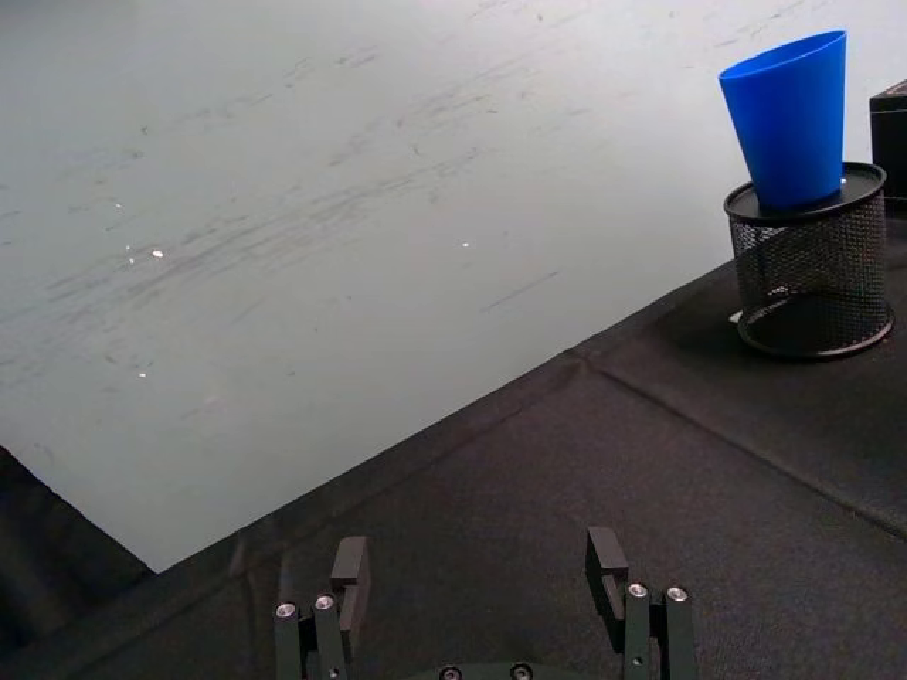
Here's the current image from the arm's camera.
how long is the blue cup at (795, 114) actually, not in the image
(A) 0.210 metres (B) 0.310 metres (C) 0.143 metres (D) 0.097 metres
D

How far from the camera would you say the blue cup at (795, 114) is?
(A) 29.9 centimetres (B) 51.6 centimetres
A

